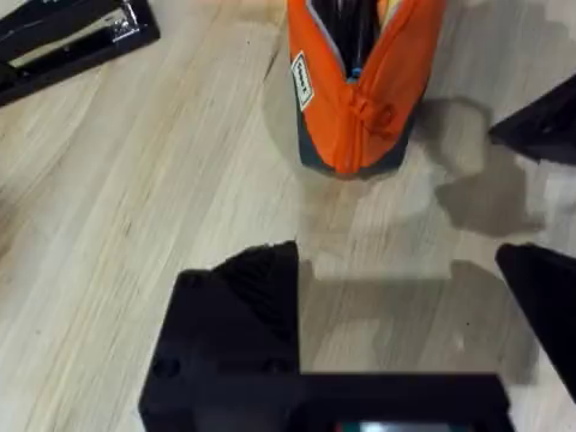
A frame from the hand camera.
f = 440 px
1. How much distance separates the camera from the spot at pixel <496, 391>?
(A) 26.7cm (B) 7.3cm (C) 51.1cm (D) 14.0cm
B
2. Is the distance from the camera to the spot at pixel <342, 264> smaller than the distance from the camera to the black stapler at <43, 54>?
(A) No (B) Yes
B
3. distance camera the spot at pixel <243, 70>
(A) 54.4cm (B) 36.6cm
B
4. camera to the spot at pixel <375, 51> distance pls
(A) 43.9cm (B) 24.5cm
B
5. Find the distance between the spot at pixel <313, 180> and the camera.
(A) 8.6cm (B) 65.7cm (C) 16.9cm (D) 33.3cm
D
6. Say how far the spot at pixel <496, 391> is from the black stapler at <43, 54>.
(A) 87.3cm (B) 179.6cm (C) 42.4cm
C
